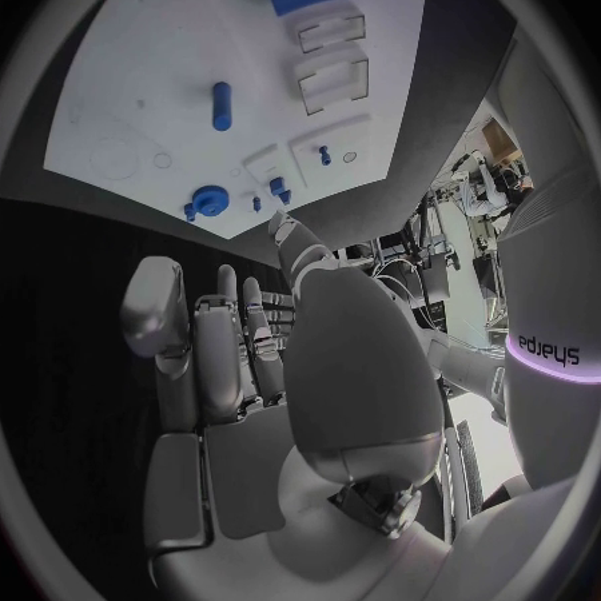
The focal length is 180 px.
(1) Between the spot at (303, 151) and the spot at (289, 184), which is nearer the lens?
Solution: Closer: the spot at (303, 151)
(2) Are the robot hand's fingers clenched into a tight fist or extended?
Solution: The fingers are mostly extended rather than clenched into a fist.
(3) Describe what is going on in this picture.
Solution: A grey robot hand is seen close up through a round, wide-angle view, with its thumb near the edge of a white board. Several blue parts sit on the board, along with printed outlines. A robot arm with a glowing purple band is on the right, and a cluttered workspace is visible behind it.
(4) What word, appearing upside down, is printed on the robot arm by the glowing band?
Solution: Sharpa
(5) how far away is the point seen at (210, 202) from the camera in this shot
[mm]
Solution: Its depth is about 238 mm.
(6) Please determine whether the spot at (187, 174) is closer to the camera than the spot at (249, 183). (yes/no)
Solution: Yes.
